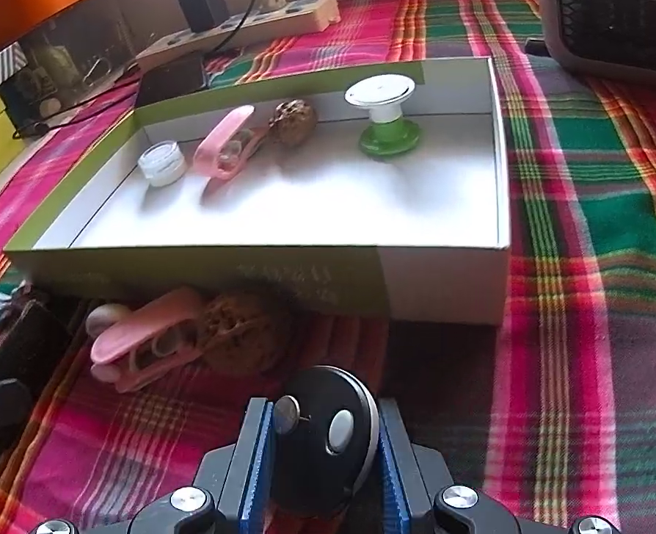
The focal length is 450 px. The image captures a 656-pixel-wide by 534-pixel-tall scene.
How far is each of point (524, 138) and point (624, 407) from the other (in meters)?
0.15

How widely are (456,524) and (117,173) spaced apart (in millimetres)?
288

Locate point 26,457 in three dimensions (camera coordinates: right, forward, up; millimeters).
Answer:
(-128, 147, -78)

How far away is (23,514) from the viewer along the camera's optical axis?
0.419 feet

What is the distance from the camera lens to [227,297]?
0.14 metres

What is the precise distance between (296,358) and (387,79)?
0.15 meters

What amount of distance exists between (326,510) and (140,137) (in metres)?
0.28

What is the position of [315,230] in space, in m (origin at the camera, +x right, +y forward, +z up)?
(-0.006, 0.196, 0.016)

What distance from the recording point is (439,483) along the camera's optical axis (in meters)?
0.08

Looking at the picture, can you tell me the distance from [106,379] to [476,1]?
1.628 ft

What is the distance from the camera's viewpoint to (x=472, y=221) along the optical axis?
6.92 inches

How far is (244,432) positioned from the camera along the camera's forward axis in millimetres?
99

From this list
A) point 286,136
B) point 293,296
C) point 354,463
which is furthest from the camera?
point 286,136

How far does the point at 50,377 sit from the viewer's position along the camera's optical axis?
177 millimetres

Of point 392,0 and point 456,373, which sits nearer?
point 456,373

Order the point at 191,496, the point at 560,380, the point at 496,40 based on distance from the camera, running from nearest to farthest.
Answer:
1. the point at 191,496
2. the point at 560,380
3. the point at 496,40

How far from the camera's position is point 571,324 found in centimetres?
13.3

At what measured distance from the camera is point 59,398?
6.53 inches

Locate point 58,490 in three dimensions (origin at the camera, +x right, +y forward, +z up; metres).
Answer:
(-0.102, 0.133, -0.083)

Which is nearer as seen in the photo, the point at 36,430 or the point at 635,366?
the point at 635,366

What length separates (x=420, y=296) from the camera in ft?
0.45

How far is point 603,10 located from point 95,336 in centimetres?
32.2

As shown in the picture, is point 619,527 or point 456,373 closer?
point 619,527
